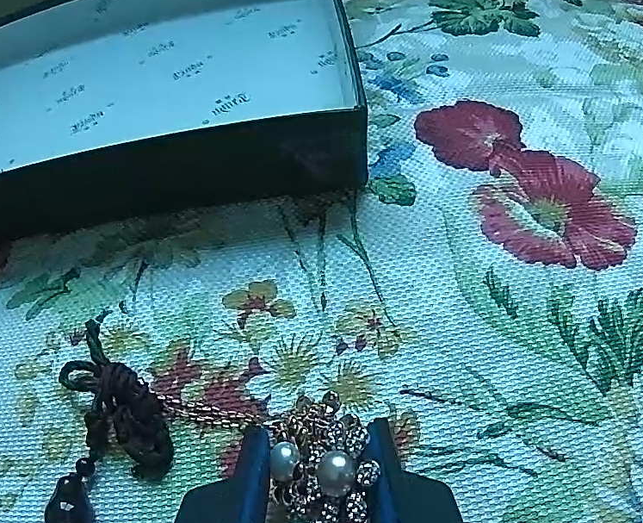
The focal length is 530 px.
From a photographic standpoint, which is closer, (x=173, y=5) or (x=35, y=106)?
(x=35, y=106)

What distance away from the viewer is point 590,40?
0.874 feet

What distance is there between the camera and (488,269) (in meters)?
0.17

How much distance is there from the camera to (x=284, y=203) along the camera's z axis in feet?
0.63

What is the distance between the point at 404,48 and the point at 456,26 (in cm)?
4.4

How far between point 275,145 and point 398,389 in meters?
0.09

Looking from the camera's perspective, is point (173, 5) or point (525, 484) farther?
point (173, 5)

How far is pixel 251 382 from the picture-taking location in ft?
0.49

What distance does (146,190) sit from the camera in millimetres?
185

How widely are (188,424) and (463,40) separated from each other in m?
0.24

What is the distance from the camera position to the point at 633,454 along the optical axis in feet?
0.40

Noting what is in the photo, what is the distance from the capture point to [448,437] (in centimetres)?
13.2

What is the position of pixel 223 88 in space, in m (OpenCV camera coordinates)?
(-0.048, -0.086, 0.248)

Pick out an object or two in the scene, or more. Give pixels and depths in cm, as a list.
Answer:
- rhinestone-and-pearl brooch (330, 508): 10.5 cm
- floral cloth (612, 336): 14.5 cm
- gourd pendant (113, 422): 13.2 cm

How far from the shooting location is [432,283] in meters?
0.16

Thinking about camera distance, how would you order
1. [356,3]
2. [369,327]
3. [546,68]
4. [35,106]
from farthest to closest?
[356,3]
[35,106]
[546,68]
[369,327]

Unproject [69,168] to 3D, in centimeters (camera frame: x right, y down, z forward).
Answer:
(-8.9, -3.5, 17.1)

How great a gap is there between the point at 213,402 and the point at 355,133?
0.10 meters
